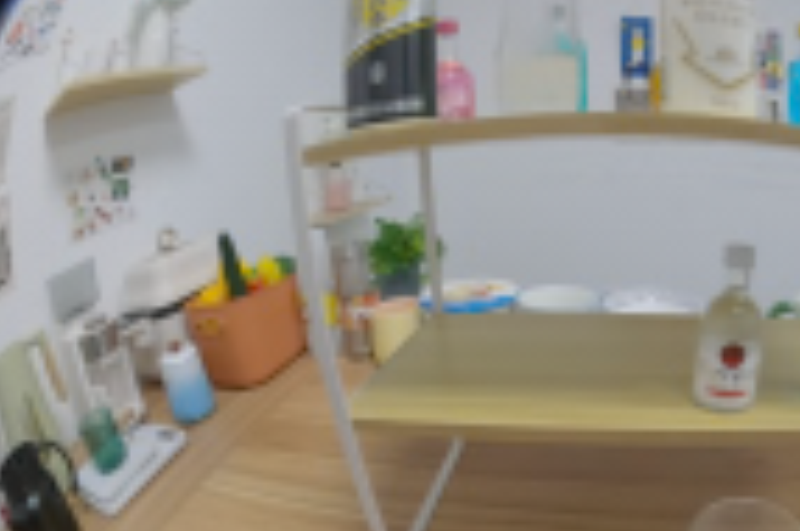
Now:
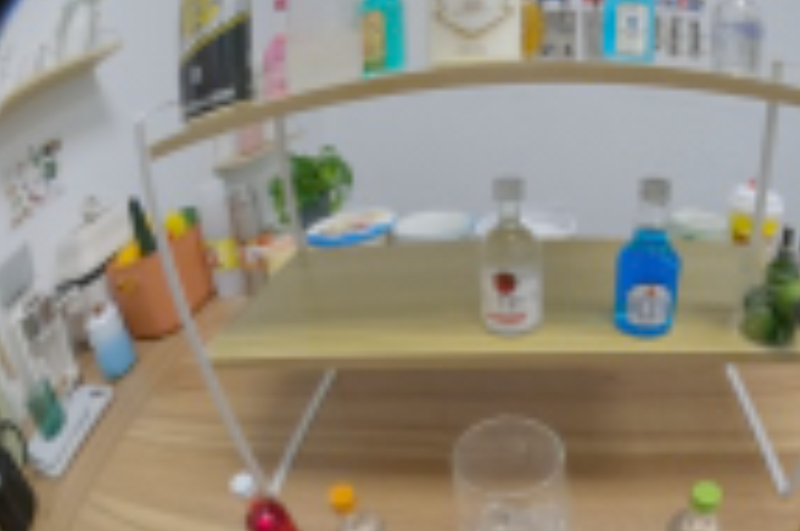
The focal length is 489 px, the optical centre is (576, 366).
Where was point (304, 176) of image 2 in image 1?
[393, 242]
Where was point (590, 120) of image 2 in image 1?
[675, 202]
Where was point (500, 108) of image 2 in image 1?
[587, 188]
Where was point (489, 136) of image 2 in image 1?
[576, 216]
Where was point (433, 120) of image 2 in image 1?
[520, 196]
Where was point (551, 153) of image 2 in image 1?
[637, 235]
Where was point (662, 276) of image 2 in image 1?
out of view
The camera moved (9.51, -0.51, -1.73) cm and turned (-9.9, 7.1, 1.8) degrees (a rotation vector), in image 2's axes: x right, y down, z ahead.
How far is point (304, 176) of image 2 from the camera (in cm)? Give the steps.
In image 1: (393, 242)
Lens distortion: too large to triangulate
Depth ≈ 124.0 cm
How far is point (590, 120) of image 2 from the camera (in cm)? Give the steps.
In image 1: (675, 202)
Lens distortion: too large to triangulate
Depth ≈ 182.7 cm
